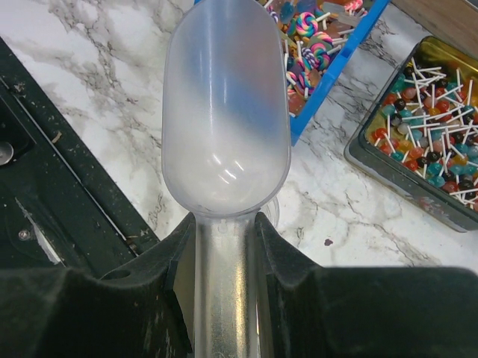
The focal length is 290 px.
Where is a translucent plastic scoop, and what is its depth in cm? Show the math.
Pixel: (226, 134)
Edge pixels: (164, 179), (284, 179)
Size in the image = 284 − 164 = 120 px
Real size ≈ 5.2 cm
Depth = focal length × real size ÷ size in the image = 290 × 5.2 ÷ 120 = 12.6 cm
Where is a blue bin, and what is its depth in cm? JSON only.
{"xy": [359, 35], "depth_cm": 26.7}
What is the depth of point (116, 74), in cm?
37.4
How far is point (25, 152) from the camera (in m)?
0.341
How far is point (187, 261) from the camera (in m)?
0.094
